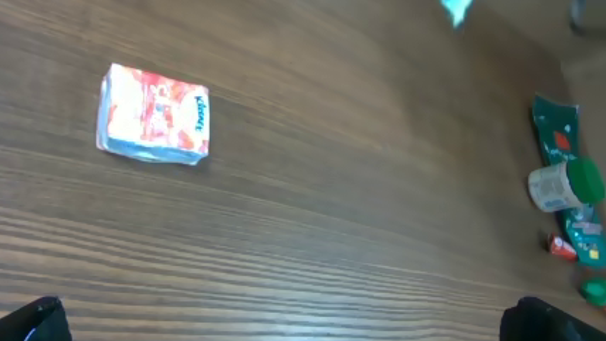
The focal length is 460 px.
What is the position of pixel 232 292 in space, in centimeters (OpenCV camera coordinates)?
(-5.1, 8.8, 33.2)

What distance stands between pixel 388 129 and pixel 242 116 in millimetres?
196

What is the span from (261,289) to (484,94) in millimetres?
520

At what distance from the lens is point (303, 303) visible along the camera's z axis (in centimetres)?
37.0

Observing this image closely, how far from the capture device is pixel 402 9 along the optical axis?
0.624m

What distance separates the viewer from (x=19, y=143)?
26.9cm

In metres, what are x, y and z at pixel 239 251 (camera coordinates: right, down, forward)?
(-0.047, 0.060, 0.346)

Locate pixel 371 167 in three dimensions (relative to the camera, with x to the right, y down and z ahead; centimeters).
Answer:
(7.1, -0.3, 47.6)

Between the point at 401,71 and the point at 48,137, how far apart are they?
417 mm

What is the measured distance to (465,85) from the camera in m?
0.675

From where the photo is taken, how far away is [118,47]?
1.088 feet

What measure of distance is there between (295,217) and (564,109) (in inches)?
27.85

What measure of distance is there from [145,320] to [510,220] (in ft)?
1.701

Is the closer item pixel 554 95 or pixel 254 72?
pixel 254 72

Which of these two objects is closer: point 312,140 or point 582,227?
point 312,140

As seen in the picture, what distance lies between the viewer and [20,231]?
0.843 ft

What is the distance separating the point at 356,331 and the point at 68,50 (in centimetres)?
31.3

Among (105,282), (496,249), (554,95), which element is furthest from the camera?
(554,95)

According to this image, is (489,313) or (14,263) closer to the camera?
(14,263)

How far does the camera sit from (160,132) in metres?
0.302

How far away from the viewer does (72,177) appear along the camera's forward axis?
0.932 ft

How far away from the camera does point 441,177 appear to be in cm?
55.6

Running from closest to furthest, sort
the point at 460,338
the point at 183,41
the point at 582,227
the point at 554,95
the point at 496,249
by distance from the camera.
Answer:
1. the point at 183,41
2. the point at 460,338
3. the point at 496,249
4. the point at 582,227
5. the point at 554,95
